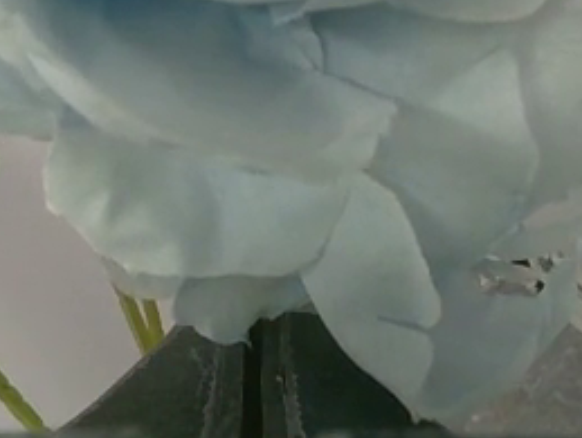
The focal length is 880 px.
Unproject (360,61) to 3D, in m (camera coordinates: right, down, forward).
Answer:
(0.007, -0.015, 0.083)

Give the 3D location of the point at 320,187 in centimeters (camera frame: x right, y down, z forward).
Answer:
(0.3, -0.3, 8.4)

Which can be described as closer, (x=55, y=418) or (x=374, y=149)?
(x=374, y=149)

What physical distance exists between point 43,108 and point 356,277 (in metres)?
0.035

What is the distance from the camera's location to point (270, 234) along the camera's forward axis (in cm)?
8.6

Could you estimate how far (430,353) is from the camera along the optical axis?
96 millimetres

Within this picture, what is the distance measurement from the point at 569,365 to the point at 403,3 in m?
0.587

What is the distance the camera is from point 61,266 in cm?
53.2

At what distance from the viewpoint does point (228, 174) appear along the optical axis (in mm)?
83

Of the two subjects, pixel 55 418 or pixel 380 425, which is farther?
pixel 55 418

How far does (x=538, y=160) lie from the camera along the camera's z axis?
88mm

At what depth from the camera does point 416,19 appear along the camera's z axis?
0.273 ft

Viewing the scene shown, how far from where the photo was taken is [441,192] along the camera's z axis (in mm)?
88

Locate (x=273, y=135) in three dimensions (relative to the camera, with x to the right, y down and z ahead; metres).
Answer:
(-0.002, -0.008, 0.078)

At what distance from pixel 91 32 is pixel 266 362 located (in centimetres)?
4.3

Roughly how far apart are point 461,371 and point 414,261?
0.062ft

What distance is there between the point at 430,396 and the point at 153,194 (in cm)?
3.9

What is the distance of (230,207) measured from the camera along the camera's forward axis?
8.4cm

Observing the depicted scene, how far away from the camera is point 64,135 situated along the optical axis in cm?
8.0

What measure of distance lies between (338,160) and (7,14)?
3.2 cm
